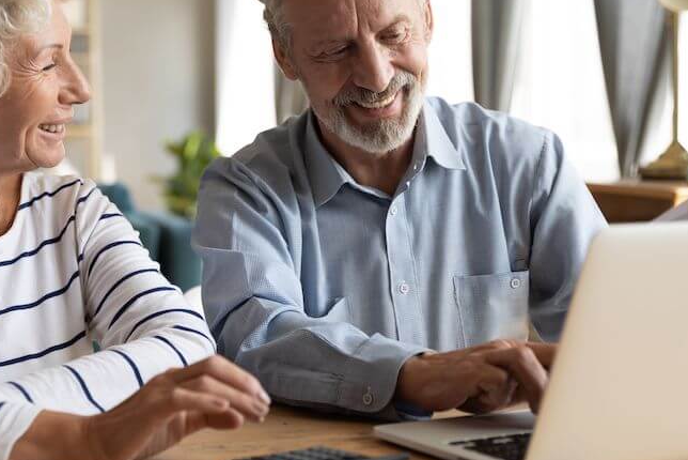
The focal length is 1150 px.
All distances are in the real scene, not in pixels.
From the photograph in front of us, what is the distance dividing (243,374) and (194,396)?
0.06 meters

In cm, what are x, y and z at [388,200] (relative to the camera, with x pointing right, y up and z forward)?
(7, 5, 177)

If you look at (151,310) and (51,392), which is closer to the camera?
(51,392)

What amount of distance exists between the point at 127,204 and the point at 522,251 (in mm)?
3618

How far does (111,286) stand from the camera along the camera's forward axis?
61.6 inches

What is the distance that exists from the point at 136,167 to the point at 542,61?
4.06m

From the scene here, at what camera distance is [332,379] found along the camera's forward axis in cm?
139

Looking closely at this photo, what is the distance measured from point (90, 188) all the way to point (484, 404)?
0.70 metres

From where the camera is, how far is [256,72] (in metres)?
7.41

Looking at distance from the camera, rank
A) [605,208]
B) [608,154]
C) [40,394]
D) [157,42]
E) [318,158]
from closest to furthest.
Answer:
[40,394]
[318,158]
[605,208]
[608,154]
[157,42]

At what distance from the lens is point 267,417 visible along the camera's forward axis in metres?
1.38

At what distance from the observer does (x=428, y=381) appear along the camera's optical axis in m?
1.35

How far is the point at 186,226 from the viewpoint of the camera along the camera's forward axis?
484 centimetres

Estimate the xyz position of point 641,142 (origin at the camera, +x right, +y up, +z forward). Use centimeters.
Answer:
(95, 28, 371)

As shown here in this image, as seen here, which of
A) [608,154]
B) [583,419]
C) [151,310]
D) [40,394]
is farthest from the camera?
[608,154]

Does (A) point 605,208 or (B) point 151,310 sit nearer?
(B) point 151,310

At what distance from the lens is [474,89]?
4585 mm

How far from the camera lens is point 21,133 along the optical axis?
1585 millimetres

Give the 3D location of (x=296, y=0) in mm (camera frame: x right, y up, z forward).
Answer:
(-72, 348, 1744)

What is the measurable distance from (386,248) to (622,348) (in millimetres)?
779

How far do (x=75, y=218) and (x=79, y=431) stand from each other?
58 cm

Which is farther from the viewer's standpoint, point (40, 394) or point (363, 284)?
point (363, 284)

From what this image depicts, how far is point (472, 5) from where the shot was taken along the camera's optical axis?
15.0 feet
